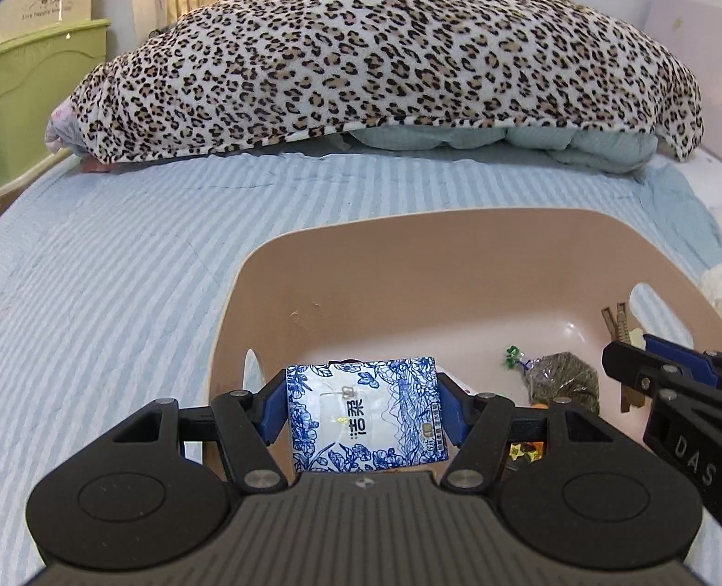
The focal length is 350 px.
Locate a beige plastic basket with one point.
[411, 234]
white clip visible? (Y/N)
N
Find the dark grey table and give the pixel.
dark grey table not found
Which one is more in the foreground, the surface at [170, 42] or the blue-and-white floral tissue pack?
blue-and-white floral tissue pack
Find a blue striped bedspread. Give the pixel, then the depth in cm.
[109, 271], 34.0 centimeters
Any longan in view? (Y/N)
N
